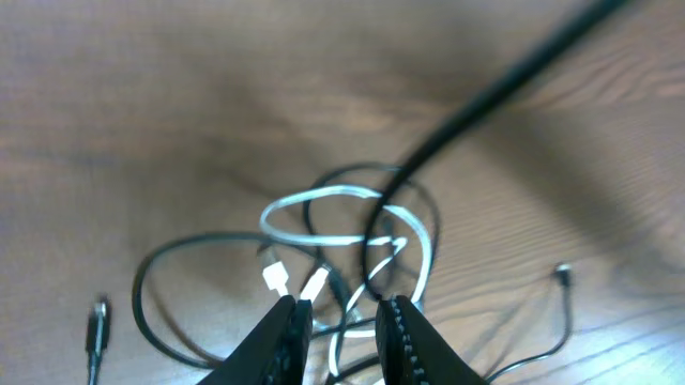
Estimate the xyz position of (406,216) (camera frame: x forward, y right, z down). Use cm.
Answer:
(29.6, 5.1, 2.0)

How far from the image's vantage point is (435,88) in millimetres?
337

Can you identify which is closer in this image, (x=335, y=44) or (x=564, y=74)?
(x=335, y=44)

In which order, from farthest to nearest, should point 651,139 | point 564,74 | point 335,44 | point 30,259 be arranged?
point 651,139 → point 564,74 → point 335,44 → point 30,259

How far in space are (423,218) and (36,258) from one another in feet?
0.88

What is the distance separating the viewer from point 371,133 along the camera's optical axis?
0.30m

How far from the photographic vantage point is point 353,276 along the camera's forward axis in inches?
10.58

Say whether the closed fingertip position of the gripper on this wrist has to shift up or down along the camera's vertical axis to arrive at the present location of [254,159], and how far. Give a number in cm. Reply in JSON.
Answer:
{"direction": "up", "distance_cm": 5.9}

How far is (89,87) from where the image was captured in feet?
0.77

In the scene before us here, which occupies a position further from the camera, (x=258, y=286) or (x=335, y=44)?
(x=335, y=44)

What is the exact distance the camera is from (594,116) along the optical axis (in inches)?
16.19

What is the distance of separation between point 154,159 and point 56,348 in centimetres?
12.5

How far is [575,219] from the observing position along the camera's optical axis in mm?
363

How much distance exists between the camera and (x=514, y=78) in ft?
1.24

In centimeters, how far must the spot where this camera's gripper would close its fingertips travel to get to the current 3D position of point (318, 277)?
16.8

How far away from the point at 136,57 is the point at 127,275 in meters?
0.15

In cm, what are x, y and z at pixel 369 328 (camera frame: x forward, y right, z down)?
(26.4, 1.8, 10.3)

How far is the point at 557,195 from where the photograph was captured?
0.36 m

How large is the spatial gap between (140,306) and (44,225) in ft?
0.25

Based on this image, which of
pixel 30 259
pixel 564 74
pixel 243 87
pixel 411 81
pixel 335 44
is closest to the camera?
pixel 30 259

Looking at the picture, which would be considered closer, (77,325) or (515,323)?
(77,325)

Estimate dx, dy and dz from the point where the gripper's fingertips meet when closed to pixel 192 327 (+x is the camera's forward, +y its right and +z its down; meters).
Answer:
(0.129, -0.099, 0.054)

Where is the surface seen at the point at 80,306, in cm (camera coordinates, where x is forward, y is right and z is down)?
(20.7, -15.9, 6.8)

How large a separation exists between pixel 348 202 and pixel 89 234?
17.6 centimetres

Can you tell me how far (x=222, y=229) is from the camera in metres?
0.24

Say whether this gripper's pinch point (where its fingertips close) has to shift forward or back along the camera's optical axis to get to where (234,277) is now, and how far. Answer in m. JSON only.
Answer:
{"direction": "forward", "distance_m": 0.144}

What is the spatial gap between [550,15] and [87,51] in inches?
19.17
